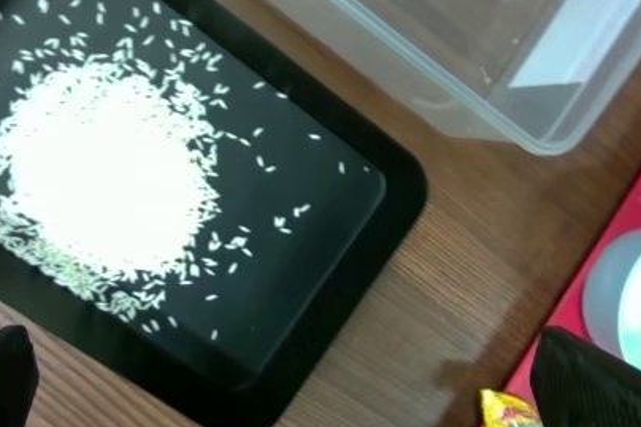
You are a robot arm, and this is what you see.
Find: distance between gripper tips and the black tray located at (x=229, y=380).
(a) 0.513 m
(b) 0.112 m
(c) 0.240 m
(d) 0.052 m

c

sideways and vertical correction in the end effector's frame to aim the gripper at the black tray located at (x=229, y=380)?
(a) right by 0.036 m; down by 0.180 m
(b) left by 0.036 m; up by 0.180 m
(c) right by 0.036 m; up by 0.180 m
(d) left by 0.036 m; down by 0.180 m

d

